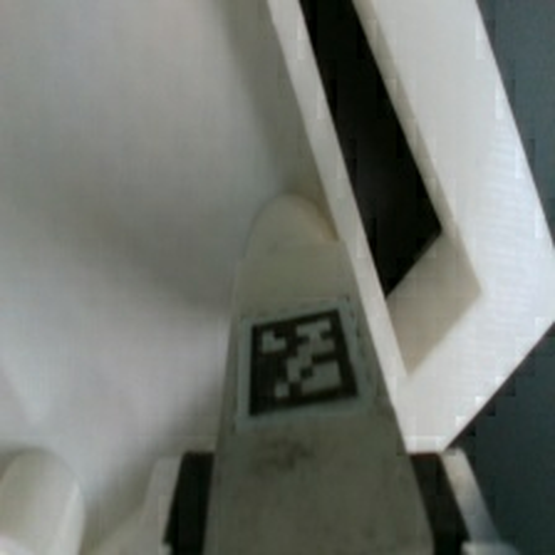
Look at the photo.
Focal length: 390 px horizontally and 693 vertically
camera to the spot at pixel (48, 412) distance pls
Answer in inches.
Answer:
5.1 inches
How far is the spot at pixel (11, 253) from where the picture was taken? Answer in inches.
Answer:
4.6 inches
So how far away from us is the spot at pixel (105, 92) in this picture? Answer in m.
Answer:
0.108 metres
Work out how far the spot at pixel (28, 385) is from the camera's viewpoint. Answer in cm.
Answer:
12.8 centimetres
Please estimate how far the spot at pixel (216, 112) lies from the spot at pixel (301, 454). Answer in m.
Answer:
0.066 metres
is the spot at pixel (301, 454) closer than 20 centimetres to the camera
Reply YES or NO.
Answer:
YES
